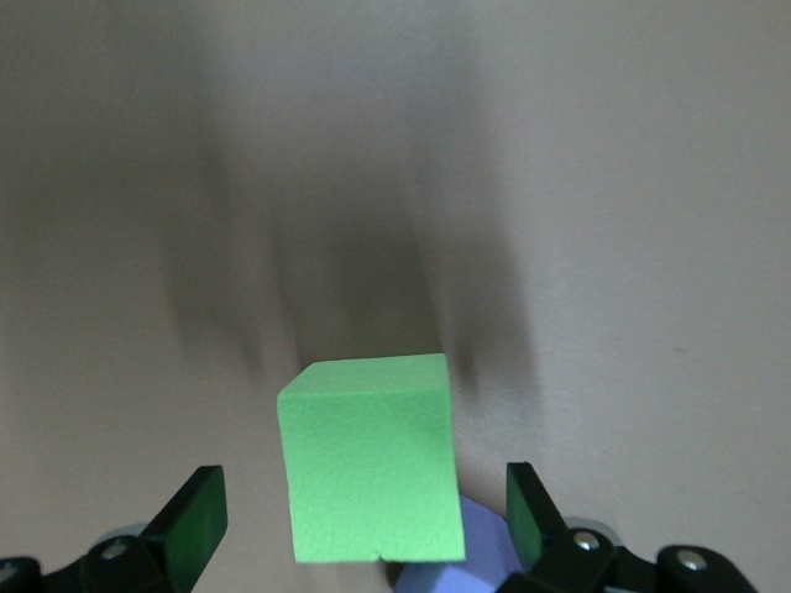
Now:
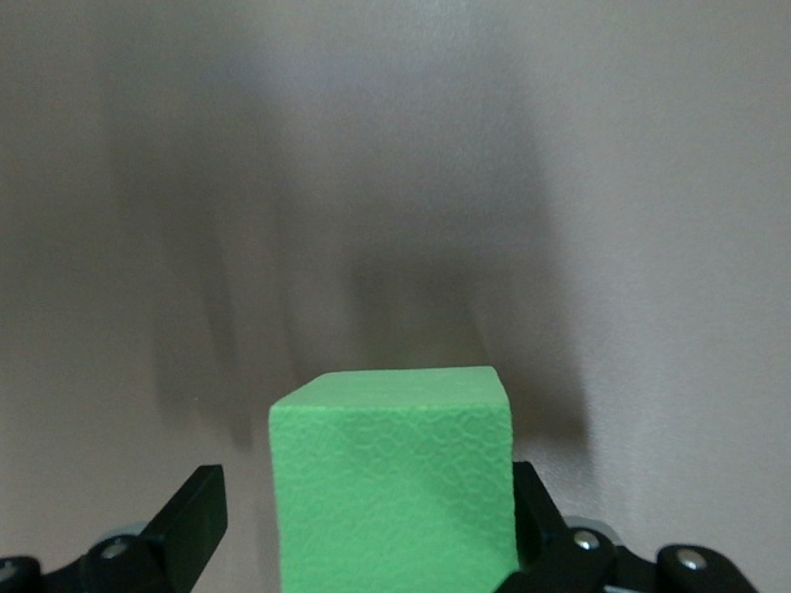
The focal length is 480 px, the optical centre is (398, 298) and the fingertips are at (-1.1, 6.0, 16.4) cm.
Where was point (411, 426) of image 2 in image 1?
[381, 404]
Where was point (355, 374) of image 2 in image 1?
[338, 363]
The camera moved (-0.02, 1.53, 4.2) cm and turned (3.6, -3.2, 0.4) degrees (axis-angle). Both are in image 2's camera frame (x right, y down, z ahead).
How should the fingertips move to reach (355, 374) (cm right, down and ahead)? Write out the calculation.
In image 1: (338, 363)
Lens distortion: small
Corrected for the turn = (338, 363) rotated by (-3.6, 3.2, -0.4) degrees = (365, 394)
Parallax in y = 394 - 374 = 20 px
Pixels from centre = 394 - 298 = 96 px
Depth = (focal length * move down - pixels from centre * move ahead) / parallax = (480 * 1.53 - 96 * 4.2) / 20 = (734.4 - 403.2) / 20 = 331.2 / 20 = 16.6 cm
Right of the camera = (x - centre x) * depth / focal length = (355 - 398) * 16.6 / 480 = -1.5 cm
Down from the camera = (y - centre y) * depth / focal length = (374 - 298) * 16.6 / 480 = 2.6 cm
Offset = (right, down, depth) - fingertips = (-1.5, 2.6, 16.6) - (-1.1, 6.0, 16.4) = (-0.4, -3.4, 0.2) cm
If I closed now, would that point be between the fingertips? no
